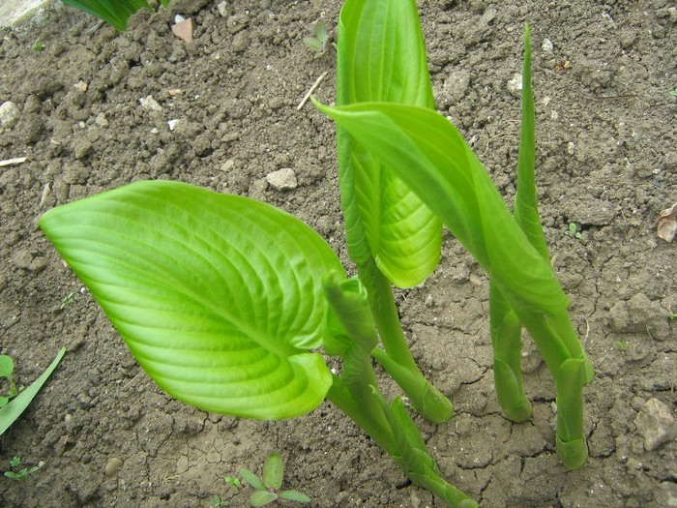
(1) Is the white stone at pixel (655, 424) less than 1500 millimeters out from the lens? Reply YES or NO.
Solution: YES.
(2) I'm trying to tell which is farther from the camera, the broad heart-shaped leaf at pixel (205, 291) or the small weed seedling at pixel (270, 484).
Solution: I'd go with the small weed seedling.
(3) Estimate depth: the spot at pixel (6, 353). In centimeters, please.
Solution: It's about 81.8 centimeters away.
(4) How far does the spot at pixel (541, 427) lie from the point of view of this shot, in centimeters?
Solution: Looks like 69.7 centimeters.
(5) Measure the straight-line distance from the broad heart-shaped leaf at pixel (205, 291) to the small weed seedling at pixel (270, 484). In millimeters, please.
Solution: Roughly 193 millimeters in a straight line.
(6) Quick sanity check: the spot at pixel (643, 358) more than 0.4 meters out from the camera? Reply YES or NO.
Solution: YES.
